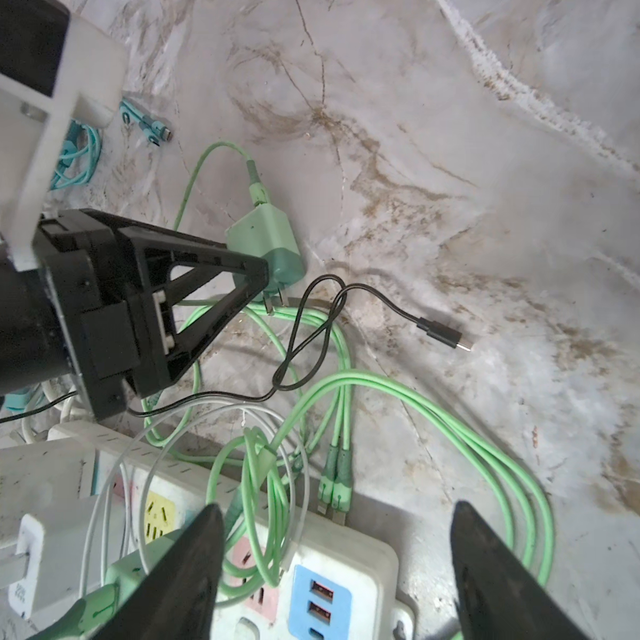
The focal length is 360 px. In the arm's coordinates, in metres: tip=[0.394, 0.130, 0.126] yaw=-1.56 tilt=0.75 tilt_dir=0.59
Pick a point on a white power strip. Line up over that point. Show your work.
White power strip: pixel (332, 598)
Going straight down, the gripper lands at: (432, 448)
Gap right in the image ≈ -0.045 m
Gap up in the image ≈ -0.068 m
Image right, in the arm's axes = (cos(yaw), sin(yaw)) = (cos(-1.56), sin(-1.56)) = (0.011, -1.000)
Image up, in the arm's axes = (-sin(yaw), cos(yaw)) = (1.000, 0.011)
Move = gap right × image right + gap up × image up = -0.045 × (0.011, -1.000) + (-0.068) × (1.000, 0.011) = (-0.068, 0.044) m
Target = tip + move = (0.394, 0.130) + (-0.068, 0.044) = (0.326, 0.174) m
Length of the move = √((-0.068)² + 0.044²) = 0.081 m
Lined up already (within 0.02 m)? 0.081 ≥ 0.02, so no
